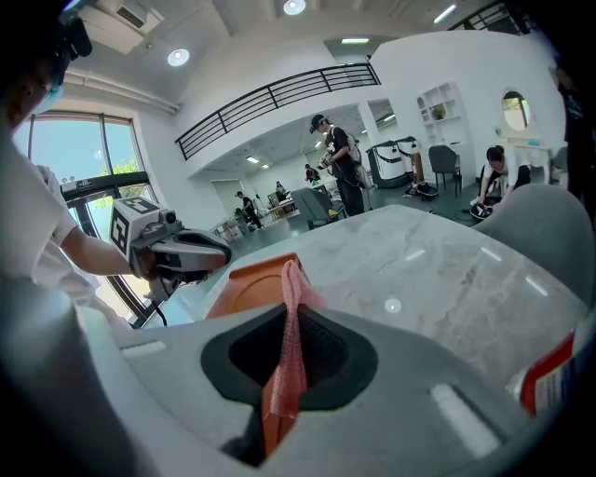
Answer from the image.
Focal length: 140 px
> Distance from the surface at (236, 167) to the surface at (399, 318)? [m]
Approx. 6.08 m
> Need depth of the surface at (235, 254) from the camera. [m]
Approx. 3.02 m
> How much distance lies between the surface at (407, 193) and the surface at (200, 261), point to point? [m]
Approx. 3.10 m
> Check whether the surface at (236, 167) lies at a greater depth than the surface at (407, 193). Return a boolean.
True
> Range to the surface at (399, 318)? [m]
Approx. 0.13 m
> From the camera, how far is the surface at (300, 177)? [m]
Approx. 5.58 m
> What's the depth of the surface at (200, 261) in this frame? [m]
Approx. 0.16 m
